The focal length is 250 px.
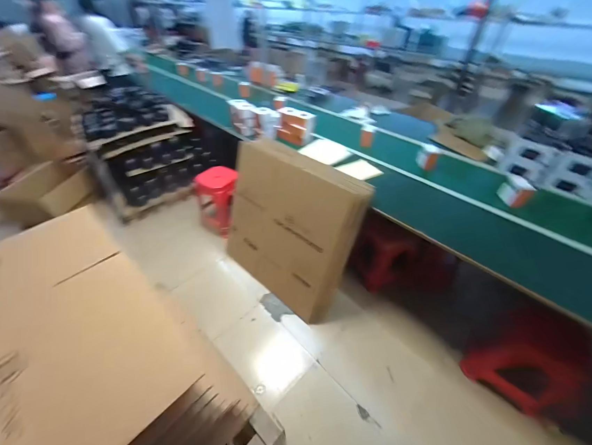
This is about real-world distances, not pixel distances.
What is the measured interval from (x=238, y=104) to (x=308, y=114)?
474 millimetres

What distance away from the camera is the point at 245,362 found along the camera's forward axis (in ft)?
4.52

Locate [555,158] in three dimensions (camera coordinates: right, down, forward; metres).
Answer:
(1.344, -0.331, 1.300)

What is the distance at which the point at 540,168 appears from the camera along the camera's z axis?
1.23 metres

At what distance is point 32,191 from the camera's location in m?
1.94

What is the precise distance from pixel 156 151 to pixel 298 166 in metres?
1.40

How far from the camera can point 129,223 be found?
2070mm

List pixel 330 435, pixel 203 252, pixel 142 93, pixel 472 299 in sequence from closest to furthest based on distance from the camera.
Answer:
pixel 330 435 < pixel 472 299 < pixel 203 252 < pixel 142 93

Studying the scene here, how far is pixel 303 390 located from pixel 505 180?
1438 millimetres

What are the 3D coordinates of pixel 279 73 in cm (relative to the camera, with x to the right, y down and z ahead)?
(-15.7, -141.9, 238.9)

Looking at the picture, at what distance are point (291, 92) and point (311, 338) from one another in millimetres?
2024

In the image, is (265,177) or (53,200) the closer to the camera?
(265,177)

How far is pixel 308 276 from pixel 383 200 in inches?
30.96

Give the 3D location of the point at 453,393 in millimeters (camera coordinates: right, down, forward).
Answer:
(818, 887, 1306)

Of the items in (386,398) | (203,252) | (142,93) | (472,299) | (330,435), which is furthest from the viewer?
(142,93)

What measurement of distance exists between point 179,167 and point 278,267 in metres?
1.33

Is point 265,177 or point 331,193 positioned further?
point 265,177

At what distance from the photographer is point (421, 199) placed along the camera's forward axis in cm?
148.6

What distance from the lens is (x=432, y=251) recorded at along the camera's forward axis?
5.284 feet

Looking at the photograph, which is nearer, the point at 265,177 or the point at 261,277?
the point at 265,177

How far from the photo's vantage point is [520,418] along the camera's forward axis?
117.0cm

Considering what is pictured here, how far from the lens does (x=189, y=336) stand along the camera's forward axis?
113.4 centimetres

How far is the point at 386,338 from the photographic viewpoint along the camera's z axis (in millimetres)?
1423
